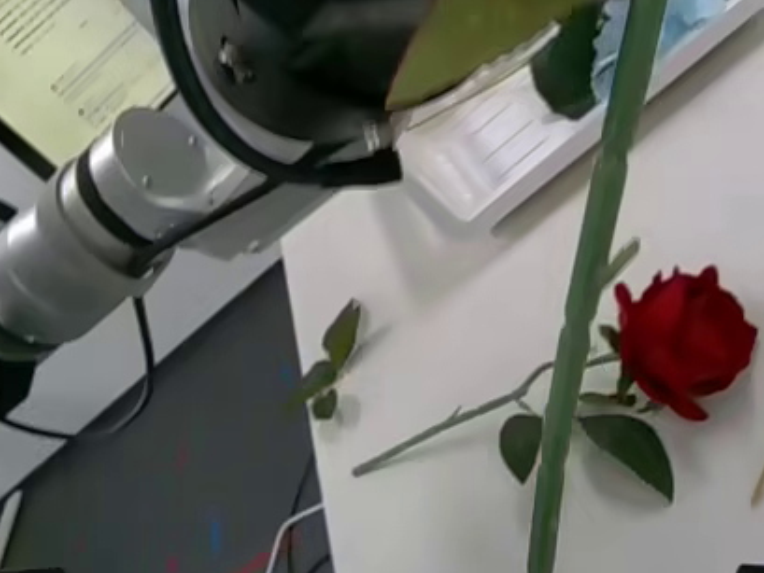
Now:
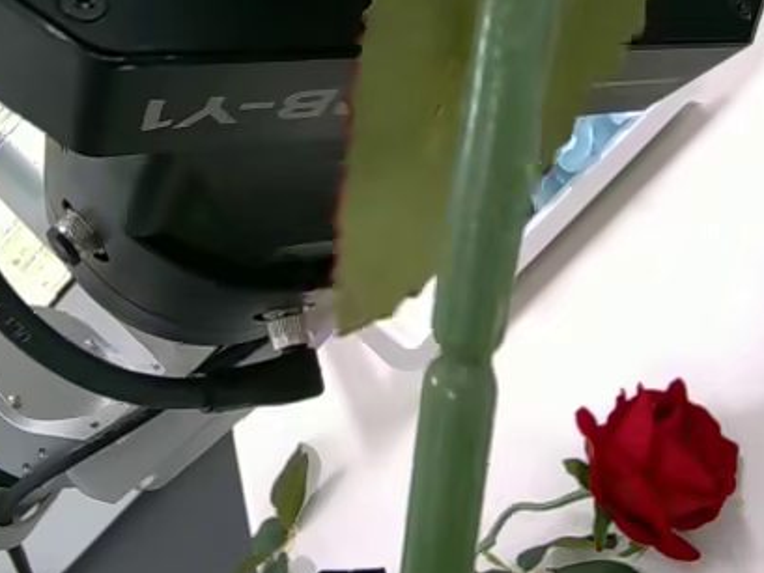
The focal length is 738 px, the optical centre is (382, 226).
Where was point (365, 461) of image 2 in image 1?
[412, 318]
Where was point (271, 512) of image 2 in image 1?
[323, 355]
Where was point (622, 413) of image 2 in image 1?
[657, 291]
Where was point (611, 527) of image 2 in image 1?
[633, 387]
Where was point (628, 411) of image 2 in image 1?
[662, 290]
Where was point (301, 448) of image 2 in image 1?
[353, 303]
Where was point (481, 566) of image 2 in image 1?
[513, 411]
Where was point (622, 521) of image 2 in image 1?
[644, 382]
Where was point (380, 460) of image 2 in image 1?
[426, 318]
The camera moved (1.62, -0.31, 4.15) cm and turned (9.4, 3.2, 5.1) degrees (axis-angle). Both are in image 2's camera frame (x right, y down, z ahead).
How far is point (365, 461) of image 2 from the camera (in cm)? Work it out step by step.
Match in image 1: (412, 318)
Lens distortion: small
Corrected for the turn = (412, 318) rotated by (-9.4, -3.2, -5.1) degrees = (385, 443)
Disparity in x = 385 − 365 = 20 px
Pixels from centre = 385 − 382 = 3 px
Depth = (focal length × move right − pixels from centre × move ahead) ÷ disparity = (738 × 1.62 − 3 × 4.15) ÷ 20 = (1195.56 − 12.45) ÷ 20 = 1183.11 ÷ 20 = 59.2 cm
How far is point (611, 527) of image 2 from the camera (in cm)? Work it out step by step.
Match in image 1: (633, 387)
Lens distortion: small
Corrected for the turn = (633, 387) rotated by (-9.4, -3.2, -5.1) degrees = (618, 493)
Disparity in y = 493 − 527 = -34 px
Pixels from centre = 493 − 226 = 267 px
Depth = (focal length × move down − pixels from centre × move ahead) ÷ disparity = (738 × (-0.31) − 267 × 4.15) ÷ (-34) = (-228.78 − 1108.05) ÷ (-34) = -1336.83 ÷ (-34) = 39.3 cm
